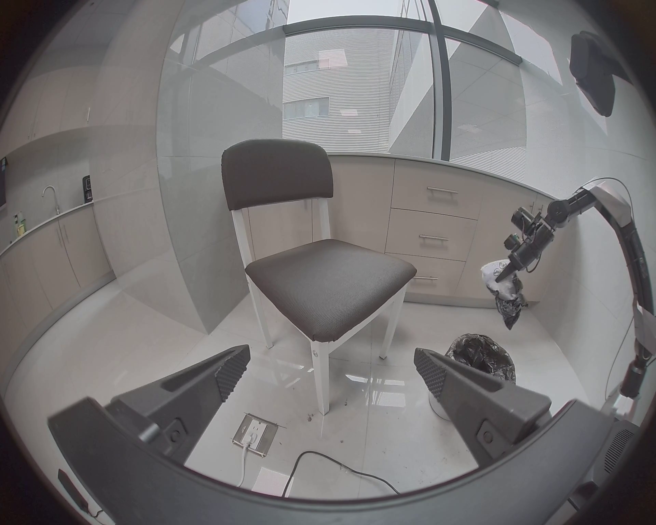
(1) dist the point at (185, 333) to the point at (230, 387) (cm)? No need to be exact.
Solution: 100 cm.
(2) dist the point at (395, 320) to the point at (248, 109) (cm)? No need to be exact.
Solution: 128 cm.
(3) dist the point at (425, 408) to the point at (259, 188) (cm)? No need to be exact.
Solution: 91 cm.
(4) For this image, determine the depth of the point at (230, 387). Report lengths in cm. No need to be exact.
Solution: 7 cm.
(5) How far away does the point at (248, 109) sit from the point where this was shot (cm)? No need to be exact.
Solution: 75 cm.
